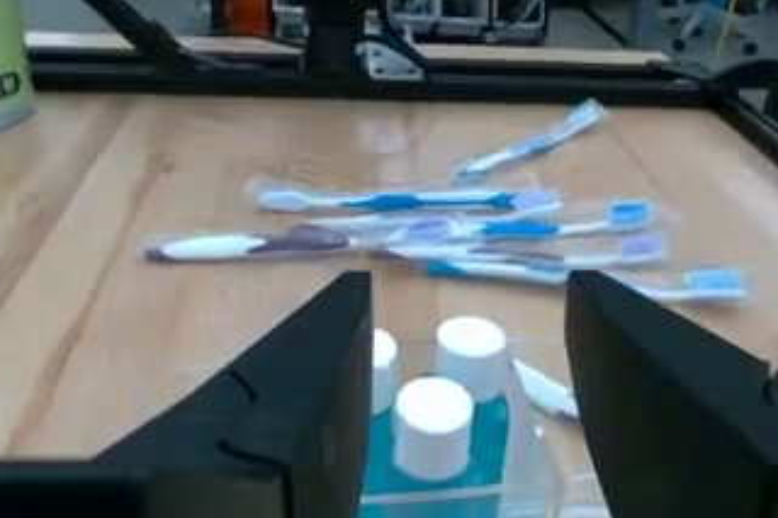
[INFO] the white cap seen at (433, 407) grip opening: 22 mm
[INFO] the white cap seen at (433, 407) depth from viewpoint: 231 mm
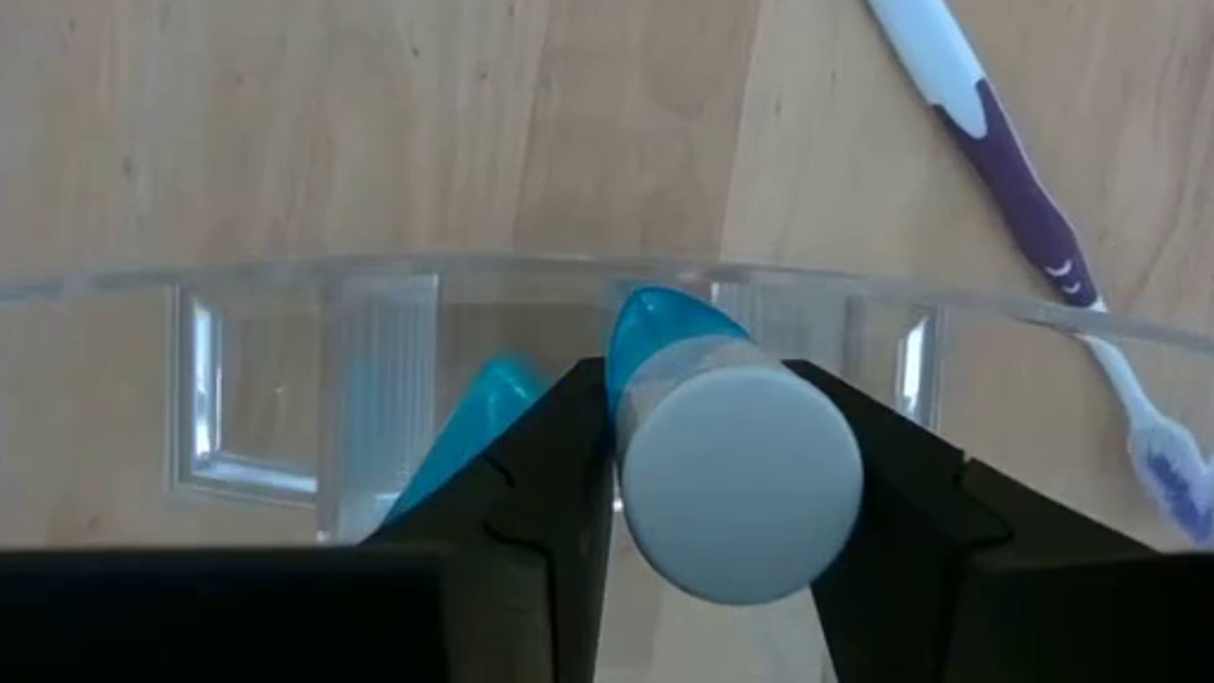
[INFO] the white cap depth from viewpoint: 73 mm
